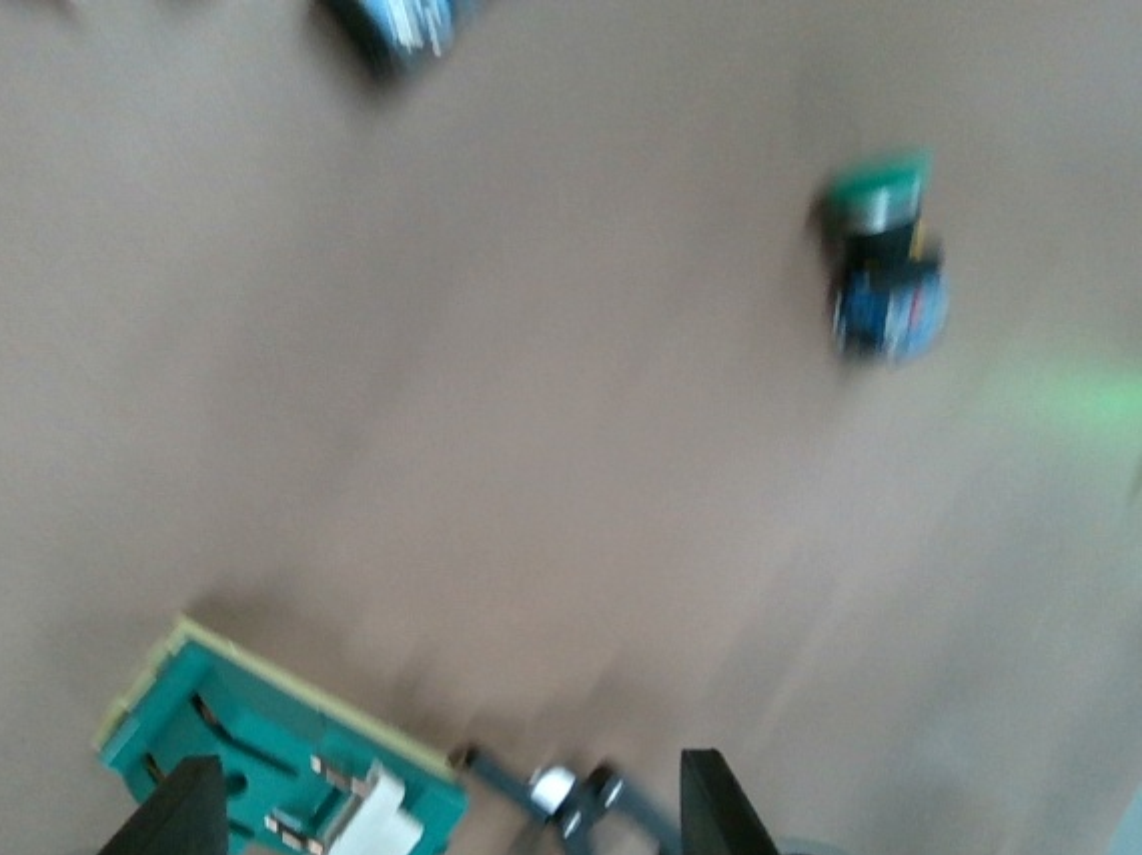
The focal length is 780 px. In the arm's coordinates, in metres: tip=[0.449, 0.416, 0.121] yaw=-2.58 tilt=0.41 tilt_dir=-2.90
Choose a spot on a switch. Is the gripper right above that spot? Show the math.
Switch: pixel (275, 771)
Going straight down, the gripper lands at: (341, 583)
Error right in the picture: about -0.031 m
Error up in the picture: about -0.038 m
Picture right, in the arm's axes = (cos(yaw), sin(yaw)) = (cos(-2.58), sin(-2.58)) = (-0.846, -0.533)
Picture up, in the arm's axes = (-sin(yaw), cos(yaw)) = (0.533, -0.846)
Move = error right * picture right + error up * picture up = -0.031 * (-0.846, -0.533) + (-0.038) * (0.533, -0.846) = (0.006, 0.049) m
Target = tip + move = (0.449, 0.416) + (0.006, 0.049) = (0.455, 0.465) m
Distance to move = sqrt(0.006^2 + 0.049^2) = 0.049 m
Lined up (within 0.02 m)? 0.049 >= 0.02, so no
